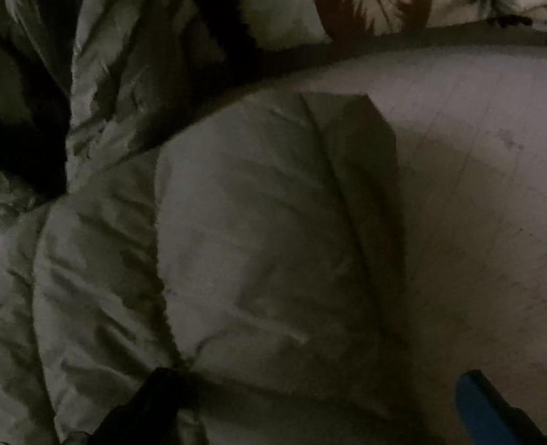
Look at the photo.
Comparing the surface at [429, 125] and the surface at [275, 40], the smaller distance from the camera belongs to the surface at [429, 125].
Comparing the surface at [497, 412] and the surface at [380, 107], the smaller distance from the camera belongs to the surface at [497, 412].
Comparing the surface at [444, 422] and the surface at [76, 120], the smaller distance from the camera belongs to the surface at [444, 422].
Looking through the camera, the surface at [434, 85] is about 9.8 inches away.
